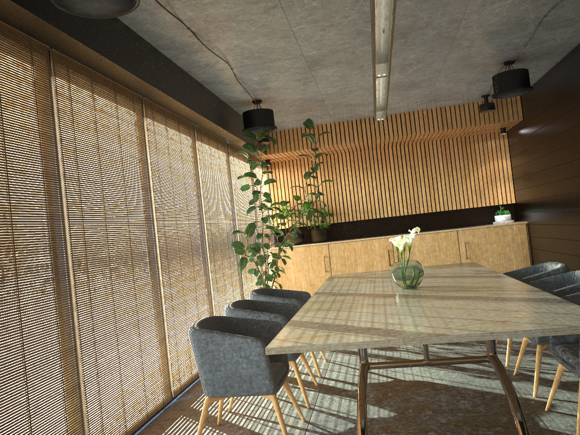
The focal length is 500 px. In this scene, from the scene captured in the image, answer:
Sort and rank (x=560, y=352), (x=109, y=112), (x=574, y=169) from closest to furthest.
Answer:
1. (x=560, y=352)
2. (x=109, y=112)
3. (x=574, y=169)

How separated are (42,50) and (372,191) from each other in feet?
25.8

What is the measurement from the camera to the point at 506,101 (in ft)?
29.3

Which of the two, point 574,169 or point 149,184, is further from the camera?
point 574,169

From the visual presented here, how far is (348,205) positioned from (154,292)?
621 cm

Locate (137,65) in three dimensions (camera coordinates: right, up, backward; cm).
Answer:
(-136, 136, -450)

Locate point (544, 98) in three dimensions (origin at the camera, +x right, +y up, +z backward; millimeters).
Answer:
(3885, 1815, -7681)

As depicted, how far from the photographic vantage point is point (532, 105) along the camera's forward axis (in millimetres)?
8235

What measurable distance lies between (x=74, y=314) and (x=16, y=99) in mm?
1522

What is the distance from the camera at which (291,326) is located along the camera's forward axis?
3.34m

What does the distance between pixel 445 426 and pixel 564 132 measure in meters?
5.07

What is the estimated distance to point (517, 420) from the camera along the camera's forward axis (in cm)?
283

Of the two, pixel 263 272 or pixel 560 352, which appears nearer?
pixel 560 352

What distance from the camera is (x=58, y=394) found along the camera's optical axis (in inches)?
130

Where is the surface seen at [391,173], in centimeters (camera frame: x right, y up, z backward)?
(211, 93, -1049)

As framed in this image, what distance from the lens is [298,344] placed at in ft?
9.13

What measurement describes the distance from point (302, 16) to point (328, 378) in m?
3.57

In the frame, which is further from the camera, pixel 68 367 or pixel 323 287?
pixel 323 287

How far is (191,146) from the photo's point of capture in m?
6.29

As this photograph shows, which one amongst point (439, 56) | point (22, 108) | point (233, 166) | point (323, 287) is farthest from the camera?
point (233, 166)

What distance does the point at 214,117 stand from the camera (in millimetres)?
6610

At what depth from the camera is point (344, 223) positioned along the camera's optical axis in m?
10.7

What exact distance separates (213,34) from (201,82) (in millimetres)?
1435
